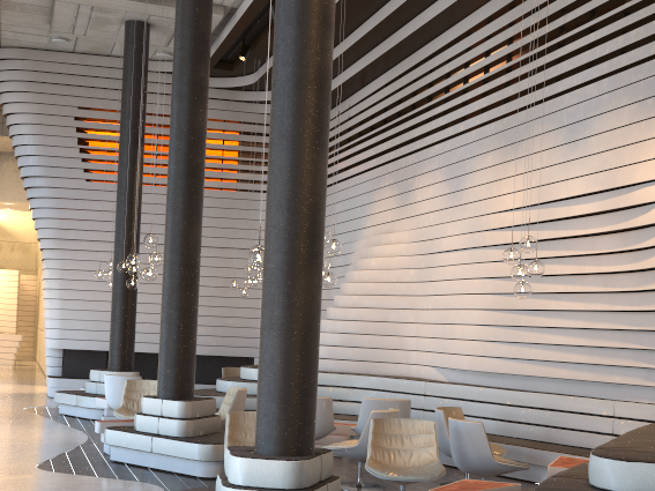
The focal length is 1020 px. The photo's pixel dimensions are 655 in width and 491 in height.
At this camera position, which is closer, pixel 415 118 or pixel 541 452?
pixel 541 452

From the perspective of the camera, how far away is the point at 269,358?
6.24 metres

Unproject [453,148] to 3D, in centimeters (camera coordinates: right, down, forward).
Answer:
(156, -119, 1262)

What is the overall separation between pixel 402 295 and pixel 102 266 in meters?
7.31

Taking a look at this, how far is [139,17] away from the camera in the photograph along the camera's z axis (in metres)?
15.8

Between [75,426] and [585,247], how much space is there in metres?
7.68

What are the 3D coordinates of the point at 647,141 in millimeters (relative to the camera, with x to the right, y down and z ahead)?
(2734, -890, 8627)

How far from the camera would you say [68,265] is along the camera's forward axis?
18.8 meters

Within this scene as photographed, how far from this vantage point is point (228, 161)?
20498mm

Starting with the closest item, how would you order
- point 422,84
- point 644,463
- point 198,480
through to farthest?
1. point 644,463
2. point 198,480
3. point 422,84

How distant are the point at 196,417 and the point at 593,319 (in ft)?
13.5

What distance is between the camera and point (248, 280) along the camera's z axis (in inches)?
671

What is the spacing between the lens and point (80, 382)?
61.4ft

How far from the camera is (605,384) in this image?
1021cm

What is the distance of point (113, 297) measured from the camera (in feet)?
51.3

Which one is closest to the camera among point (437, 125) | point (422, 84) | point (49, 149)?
point (437, 125)

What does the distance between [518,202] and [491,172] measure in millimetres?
797

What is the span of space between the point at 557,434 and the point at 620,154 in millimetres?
3236

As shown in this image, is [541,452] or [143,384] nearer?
[541,452]

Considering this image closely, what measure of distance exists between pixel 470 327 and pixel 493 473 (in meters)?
3.31

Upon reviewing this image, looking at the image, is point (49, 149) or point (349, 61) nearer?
point (349, 61)

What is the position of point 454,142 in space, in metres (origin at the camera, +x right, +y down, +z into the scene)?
(1.57, -1.26, 12.60)

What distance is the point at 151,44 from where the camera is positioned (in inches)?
678
